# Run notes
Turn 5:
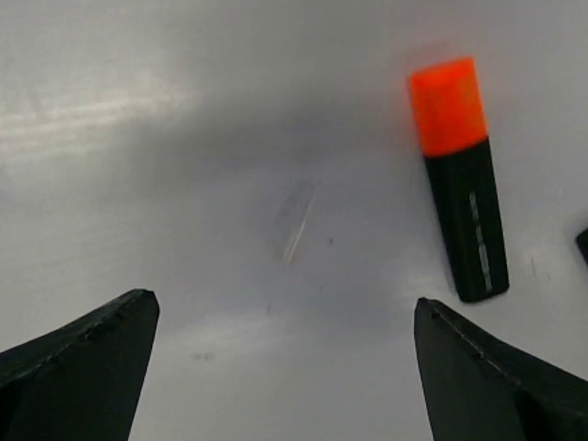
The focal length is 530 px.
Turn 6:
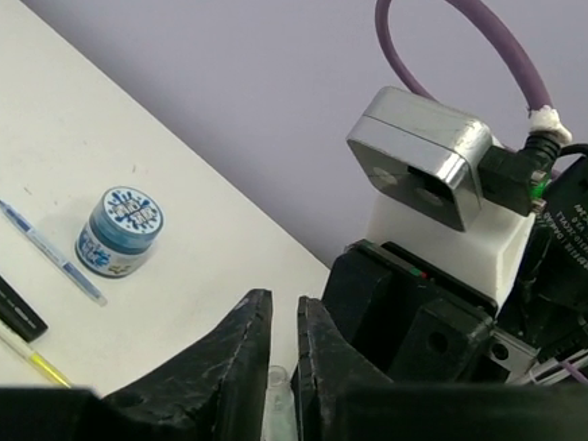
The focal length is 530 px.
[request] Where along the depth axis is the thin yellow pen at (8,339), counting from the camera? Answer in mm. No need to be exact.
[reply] ~430 millimetres.
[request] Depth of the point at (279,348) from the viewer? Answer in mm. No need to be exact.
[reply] ~616 millimetres.
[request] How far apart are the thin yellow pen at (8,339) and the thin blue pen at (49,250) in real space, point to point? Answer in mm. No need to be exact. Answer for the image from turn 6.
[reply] ~106 millimetres.
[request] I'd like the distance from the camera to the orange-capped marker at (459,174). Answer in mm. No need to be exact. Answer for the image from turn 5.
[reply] ~215 millimetres.
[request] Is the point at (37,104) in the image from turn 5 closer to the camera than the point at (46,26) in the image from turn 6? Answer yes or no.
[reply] Yes.
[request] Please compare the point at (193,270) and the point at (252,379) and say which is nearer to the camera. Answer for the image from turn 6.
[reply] The point at (252,379).
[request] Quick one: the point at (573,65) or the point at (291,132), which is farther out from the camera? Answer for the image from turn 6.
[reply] The point at (291,132).
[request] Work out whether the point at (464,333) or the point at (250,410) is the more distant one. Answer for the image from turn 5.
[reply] The point at (250,410).
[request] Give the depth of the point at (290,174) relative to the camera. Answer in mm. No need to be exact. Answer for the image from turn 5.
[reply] ~220 millimetres.
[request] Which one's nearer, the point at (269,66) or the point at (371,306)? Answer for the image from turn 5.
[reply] The point at (269,66).
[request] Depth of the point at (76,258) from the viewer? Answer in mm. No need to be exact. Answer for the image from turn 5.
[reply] ~216 millimetres.
